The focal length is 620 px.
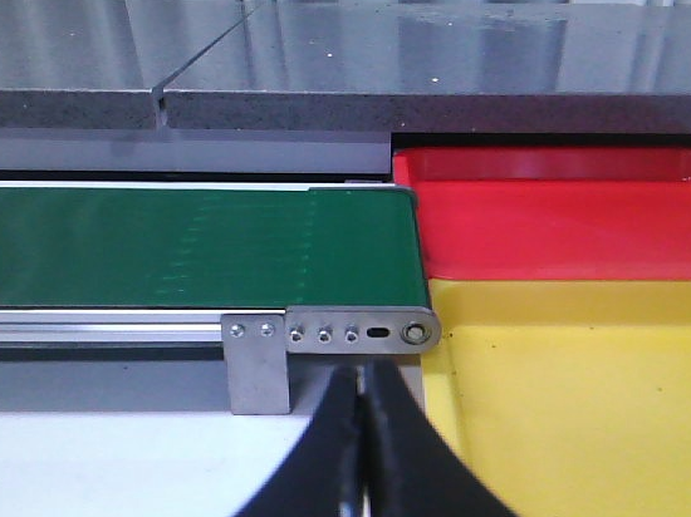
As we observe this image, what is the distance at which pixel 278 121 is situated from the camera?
1.960 feet

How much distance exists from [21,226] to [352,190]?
0.220 metres

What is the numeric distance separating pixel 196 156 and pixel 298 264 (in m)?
0.320

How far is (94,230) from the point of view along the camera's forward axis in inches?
15.77

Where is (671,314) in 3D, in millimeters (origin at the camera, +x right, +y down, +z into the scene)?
(217, 37, 410)

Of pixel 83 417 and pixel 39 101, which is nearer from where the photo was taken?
pixel 83 417

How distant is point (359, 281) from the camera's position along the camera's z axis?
344mm

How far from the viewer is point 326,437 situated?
3.41 inches

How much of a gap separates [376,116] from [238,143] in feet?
0.470

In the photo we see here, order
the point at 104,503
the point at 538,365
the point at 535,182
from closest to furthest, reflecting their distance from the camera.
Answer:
the point at 104,503, the point at 538,365, the point at 535,182

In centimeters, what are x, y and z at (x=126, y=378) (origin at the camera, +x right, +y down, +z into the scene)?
(-13.3, 7.3, 38.4)

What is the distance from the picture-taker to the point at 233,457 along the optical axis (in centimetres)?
32.9

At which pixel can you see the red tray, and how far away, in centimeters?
(565,225), 54.1 centimeters

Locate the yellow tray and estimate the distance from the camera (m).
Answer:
[591,409], 0.347 m

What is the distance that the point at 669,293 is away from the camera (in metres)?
0.406

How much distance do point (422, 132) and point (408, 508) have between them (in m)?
0.551

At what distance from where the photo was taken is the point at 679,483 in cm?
30.3

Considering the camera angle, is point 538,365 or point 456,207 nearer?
point 538,365

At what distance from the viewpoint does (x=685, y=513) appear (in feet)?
0.947
